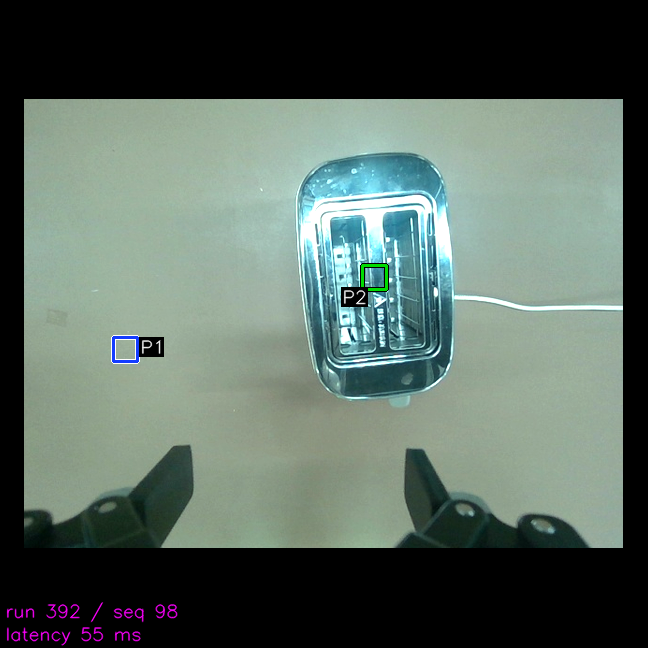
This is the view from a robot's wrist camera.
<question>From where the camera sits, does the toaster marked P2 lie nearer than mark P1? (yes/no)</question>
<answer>Yes</answer>
